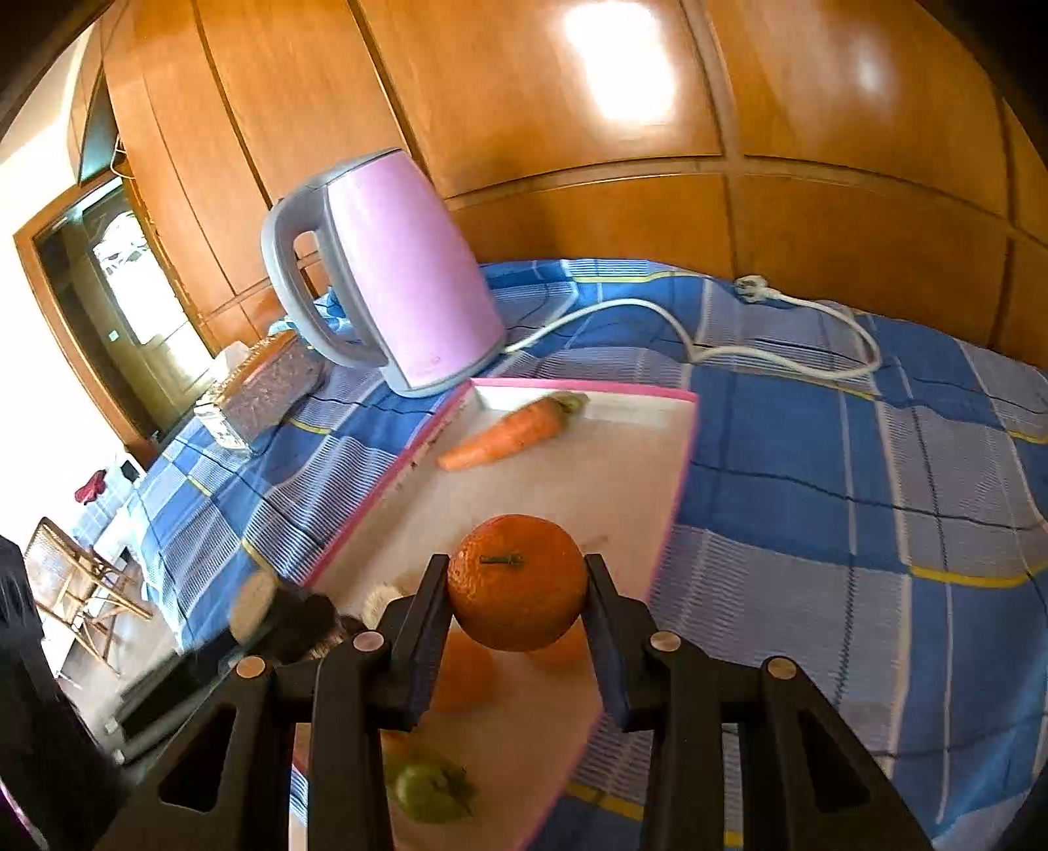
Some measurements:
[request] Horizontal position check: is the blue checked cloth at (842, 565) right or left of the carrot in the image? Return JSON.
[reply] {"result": "right"}
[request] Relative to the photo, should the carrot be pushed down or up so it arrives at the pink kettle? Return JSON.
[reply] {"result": "up"}
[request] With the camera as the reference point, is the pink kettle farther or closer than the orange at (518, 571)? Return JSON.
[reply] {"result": "farther"}
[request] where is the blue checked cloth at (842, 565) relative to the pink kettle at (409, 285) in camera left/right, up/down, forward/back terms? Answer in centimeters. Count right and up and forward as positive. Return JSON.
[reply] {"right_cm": 27.8, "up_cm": -21.4, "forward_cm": -16.1}
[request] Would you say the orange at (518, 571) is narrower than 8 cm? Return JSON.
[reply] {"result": true}
